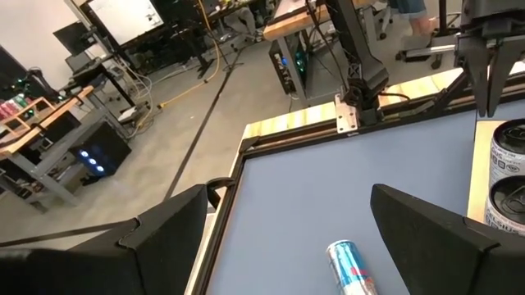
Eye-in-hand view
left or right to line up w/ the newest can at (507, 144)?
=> right
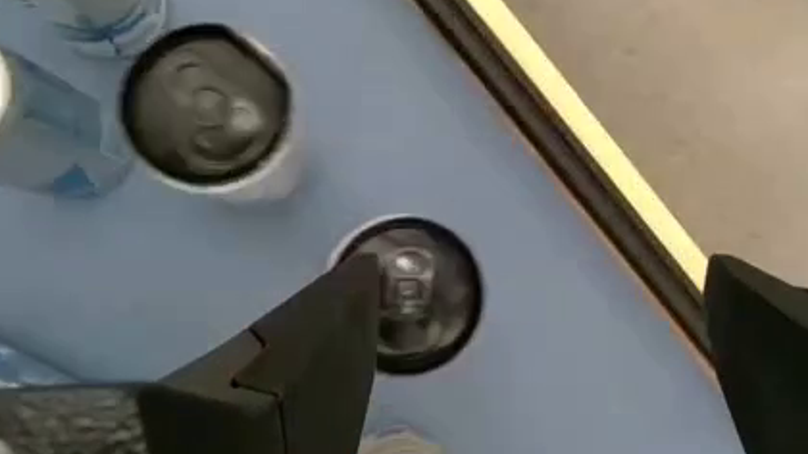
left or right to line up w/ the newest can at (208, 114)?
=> left
